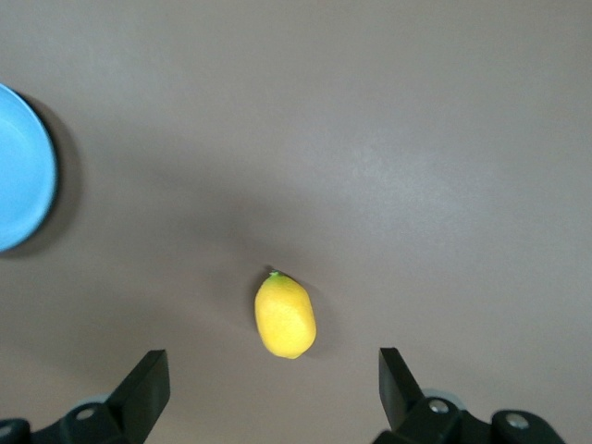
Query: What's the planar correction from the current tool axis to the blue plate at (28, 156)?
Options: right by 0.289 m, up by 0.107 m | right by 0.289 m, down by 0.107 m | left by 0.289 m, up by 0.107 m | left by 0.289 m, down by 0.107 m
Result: left by 0.289 m, up by 0.107 m
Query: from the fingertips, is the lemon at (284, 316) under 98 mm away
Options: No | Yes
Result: No
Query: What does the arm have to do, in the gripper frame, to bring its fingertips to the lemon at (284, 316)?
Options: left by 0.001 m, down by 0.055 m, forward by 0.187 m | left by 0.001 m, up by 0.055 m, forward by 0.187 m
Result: left by 0.001 m, down by 0.055 m, forward by 0.187 m
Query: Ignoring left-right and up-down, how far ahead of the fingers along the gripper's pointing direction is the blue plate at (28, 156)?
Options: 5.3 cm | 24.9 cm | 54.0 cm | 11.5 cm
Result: 24.9 cm
